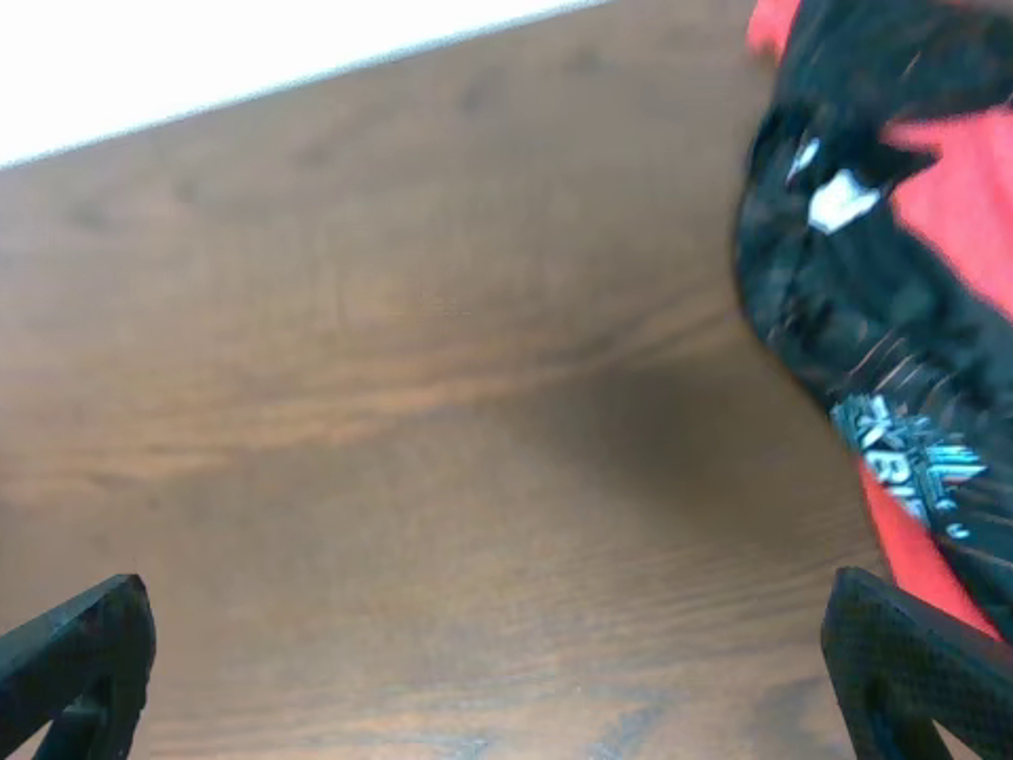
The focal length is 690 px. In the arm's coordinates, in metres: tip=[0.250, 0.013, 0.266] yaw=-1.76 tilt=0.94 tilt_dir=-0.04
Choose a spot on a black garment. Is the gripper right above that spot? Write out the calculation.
Black garment: pixel (967, 419)
Going straight down, the gripper lands at: (591, 717)
Error right in the image ≈ 0.189 m
Error up in the image ≈ 0.126 m
Image right, in the arm's axes = (cos(yaw), sin(yaw)) = (cos(-1.76), sin(-1.76)) = (-0.188, -0.982)
Image up, in the arm's axes = (-sin(yaw), cos(yaw)) = (0.982, -0.188)
Move = error right × image right + error up × image up = 0.189 × (-0.188, -0.982) + 0.126 × (0.982, -0.188) = (0.088, -0.209) m
New position = tip + move = (0.250, 0.013) + (0.088, -0.209) = (0.338, -0.196) m
Distance to move = √(0.088² + (-0.209)²) = 0.227 m
Lined up (within 0.02 m)? 0.227 ≥ 0.02, so no
